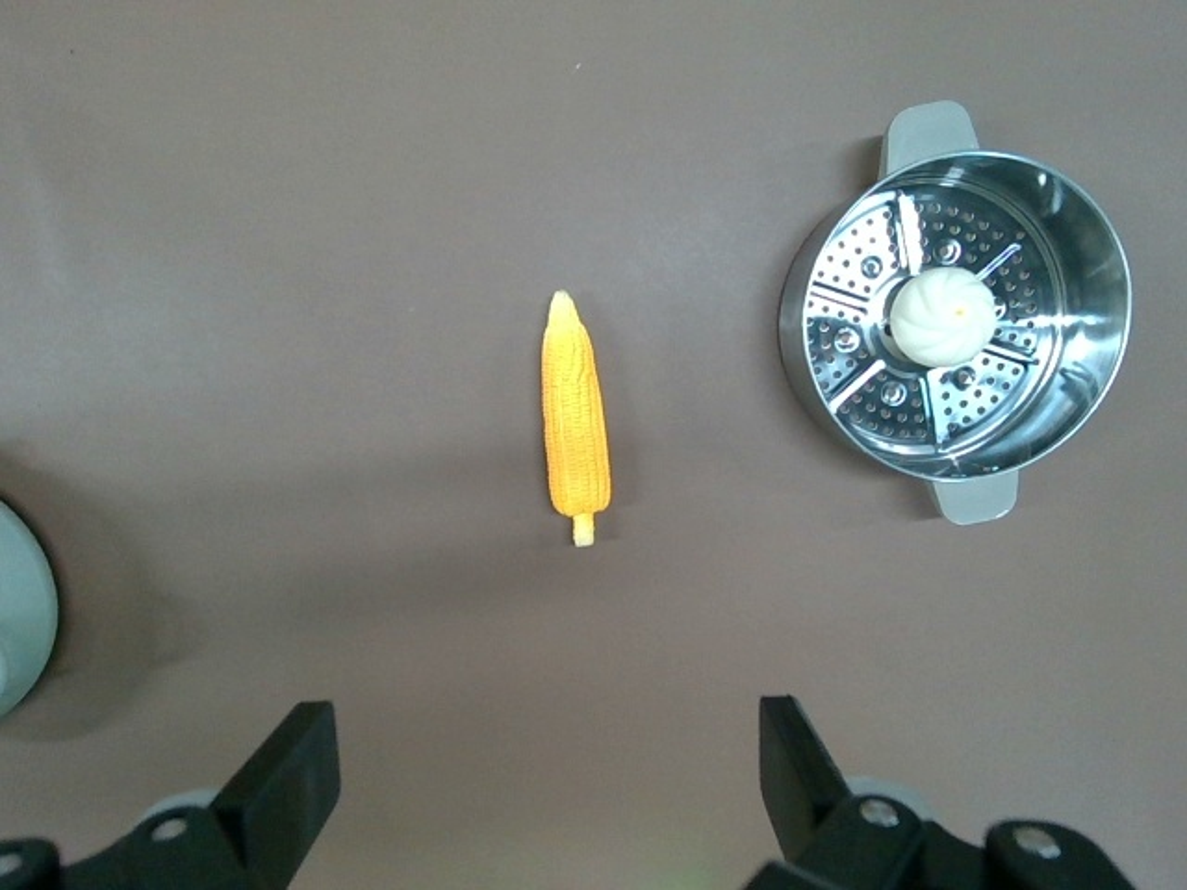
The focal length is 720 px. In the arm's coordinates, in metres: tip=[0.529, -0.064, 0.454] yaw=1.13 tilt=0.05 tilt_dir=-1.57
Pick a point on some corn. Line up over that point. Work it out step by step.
Corn: pixel (577, 431)
Spot straight below the gripper: (601, 451)
Gap right in the picture ≈ -0.018 m
Gap up in the picture ≈ 0.017 m
Picture right, in the arm's axes = (cos(yaw), sin(yaw)) = (cos(1.13), sin(1.13)) = (0.427, 0.904)
Picture up, in the arm's axes = (-sin(yaw), cos(yaw)) = (-0.904, 0.427)
Move = gap right × picture right + gap up × picture up = -0.018 × (0.427, 0.904) + 0.017 × (-0.904, 0.427) = (-0.023, -0.009) m
New position = tip + move = (0.529, -0.064) + (-0.023, -0.009) = (0.506, -0.073) m
Length of the move = √((-0.023)² + (-0.009)²) = 0.025 m
Lined up already (within 0.02 m)? 0.025 ≥ 0.02, so no
